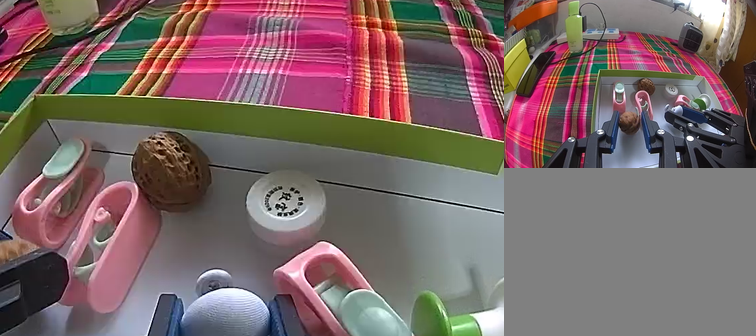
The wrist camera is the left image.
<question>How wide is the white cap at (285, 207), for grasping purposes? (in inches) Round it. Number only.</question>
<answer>1</answer>
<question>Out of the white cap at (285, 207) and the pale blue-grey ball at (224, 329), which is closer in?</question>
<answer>pale blue-grey ball</answer>
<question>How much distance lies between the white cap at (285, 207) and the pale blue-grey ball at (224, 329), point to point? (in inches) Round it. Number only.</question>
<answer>2</answer>
